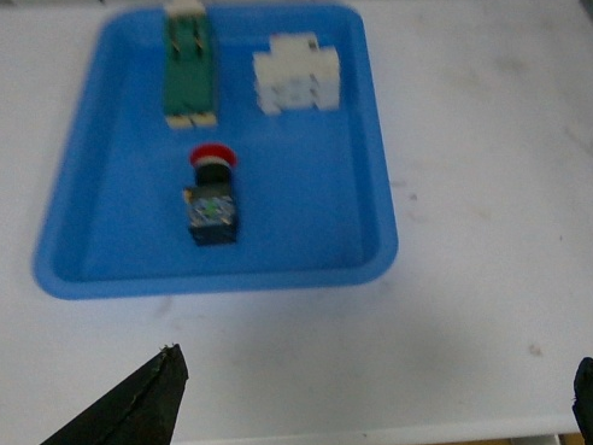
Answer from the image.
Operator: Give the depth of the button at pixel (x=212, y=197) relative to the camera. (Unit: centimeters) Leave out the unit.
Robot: 35.5
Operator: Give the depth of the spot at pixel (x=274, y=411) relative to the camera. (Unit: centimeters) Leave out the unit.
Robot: 30.3
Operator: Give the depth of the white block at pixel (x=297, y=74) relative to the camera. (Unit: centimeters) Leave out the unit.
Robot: 42.2
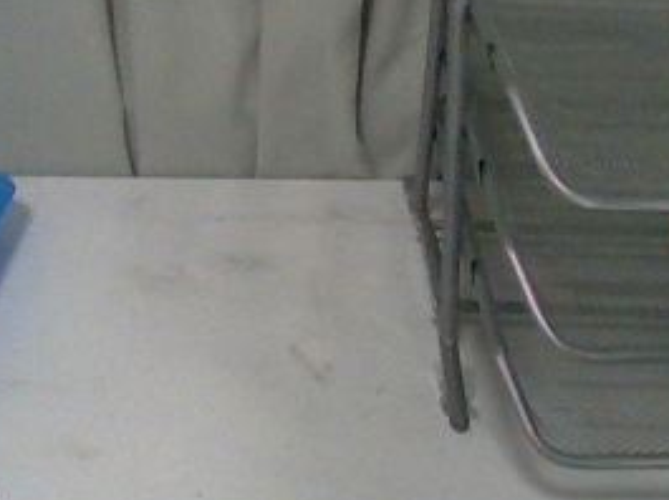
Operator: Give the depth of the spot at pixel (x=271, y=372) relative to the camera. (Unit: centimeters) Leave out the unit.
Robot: 54.8
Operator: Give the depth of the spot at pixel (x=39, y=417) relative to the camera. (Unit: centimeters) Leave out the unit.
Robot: 50.4
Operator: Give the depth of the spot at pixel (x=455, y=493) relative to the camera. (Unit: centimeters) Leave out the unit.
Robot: 46.8
